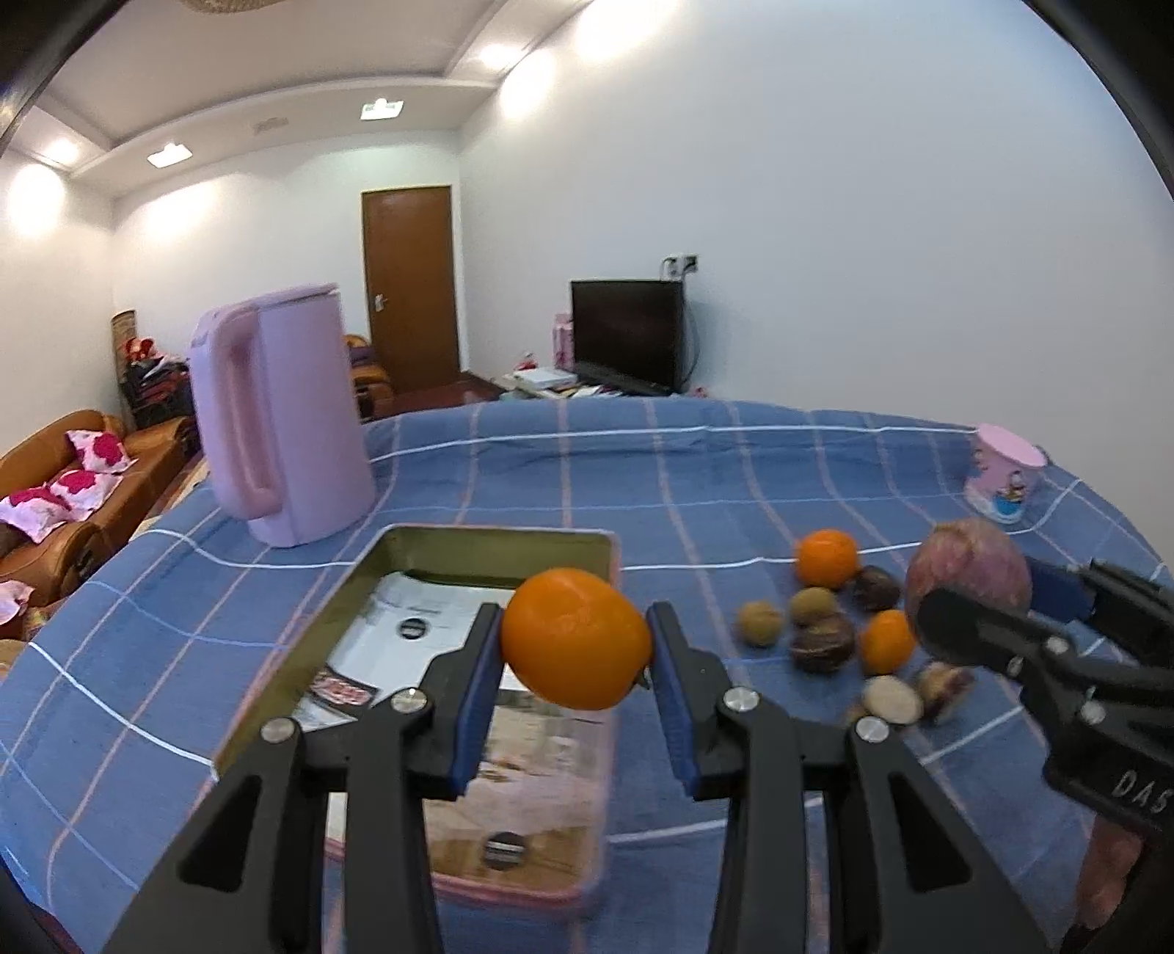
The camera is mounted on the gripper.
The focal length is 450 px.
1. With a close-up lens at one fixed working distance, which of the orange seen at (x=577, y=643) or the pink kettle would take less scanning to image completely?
The orange
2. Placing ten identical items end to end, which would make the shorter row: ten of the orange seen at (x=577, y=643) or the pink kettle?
The orange
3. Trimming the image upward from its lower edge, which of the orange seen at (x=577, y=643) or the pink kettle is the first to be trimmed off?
The orange
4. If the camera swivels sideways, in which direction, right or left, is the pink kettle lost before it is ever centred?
Right
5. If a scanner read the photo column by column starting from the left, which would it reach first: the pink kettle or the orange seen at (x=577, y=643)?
The pink kettle
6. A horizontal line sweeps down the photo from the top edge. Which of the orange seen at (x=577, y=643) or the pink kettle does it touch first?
The pink kettle
